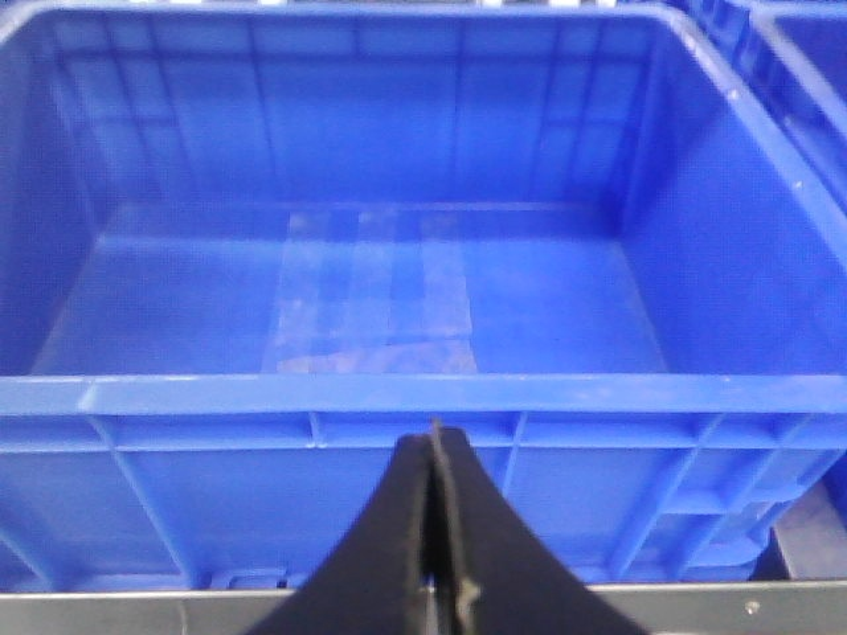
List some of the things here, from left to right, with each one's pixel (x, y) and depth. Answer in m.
1. blue plastic bin: [248, 252]; 0.496 m
2. blue plastic bin: [794, 57]; 0.383 m

